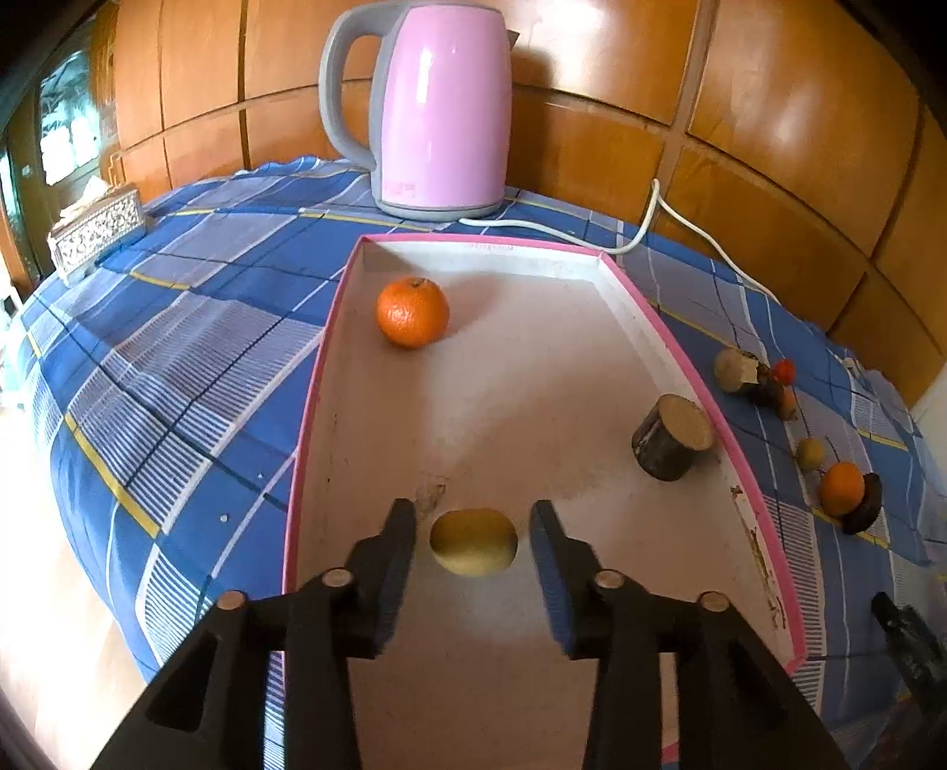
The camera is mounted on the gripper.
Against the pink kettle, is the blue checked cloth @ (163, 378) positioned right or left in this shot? left
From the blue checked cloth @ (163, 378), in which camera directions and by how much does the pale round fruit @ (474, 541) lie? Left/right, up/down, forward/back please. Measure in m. right: 0.19, down: 0.06 and back: 0.06
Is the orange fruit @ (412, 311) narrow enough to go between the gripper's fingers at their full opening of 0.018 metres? no
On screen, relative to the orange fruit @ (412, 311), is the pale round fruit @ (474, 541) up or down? down
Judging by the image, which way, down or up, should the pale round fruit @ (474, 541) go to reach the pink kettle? up
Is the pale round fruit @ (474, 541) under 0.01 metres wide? no
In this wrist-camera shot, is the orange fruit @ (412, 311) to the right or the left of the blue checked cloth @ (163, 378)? right
